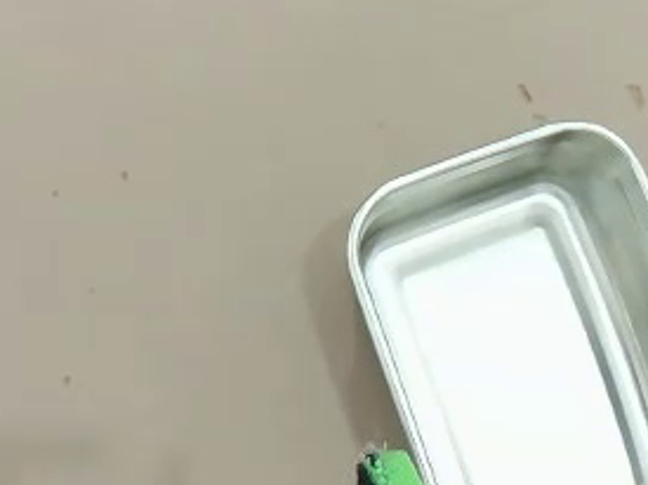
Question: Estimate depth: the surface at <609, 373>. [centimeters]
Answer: That's 36.8 cm.

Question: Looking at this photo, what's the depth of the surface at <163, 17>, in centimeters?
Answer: It's roughly 39.1 cm from the lens.

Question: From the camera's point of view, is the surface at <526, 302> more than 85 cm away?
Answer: No

